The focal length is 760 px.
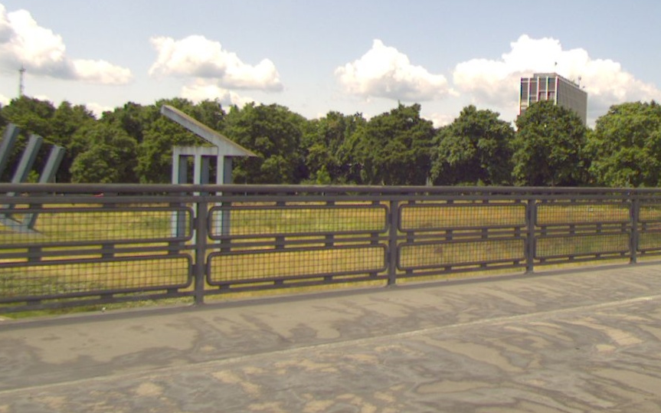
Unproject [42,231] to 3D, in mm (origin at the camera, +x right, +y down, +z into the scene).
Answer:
(-2247, 178, 6260)

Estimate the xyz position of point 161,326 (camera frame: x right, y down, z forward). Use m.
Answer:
(-8.18, 5.64, 38.70)

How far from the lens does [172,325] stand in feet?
125

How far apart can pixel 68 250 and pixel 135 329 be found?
111 feet

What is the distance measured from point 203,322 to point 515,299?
31.1m

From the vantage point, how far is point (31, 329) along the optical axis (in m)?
39.3

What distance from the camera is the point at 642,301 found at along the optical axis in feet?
24.4

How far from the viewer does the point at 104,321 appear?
3861 cm

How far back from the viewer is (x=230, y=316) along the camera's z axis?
130 feet

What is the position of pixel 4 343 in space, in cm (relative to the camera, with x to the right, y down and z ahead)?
(-1444, 587, 3586)

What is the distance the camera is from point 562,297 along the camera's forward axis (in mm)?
7604

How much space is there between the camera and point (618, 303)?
287 inches

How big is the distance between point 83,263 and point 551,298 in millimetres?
4360

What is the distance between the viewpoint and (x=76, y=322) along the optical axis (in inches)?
1573

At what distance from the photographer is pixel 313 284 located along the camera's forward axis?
25.0ft

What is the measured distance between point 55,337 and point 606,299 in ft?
112
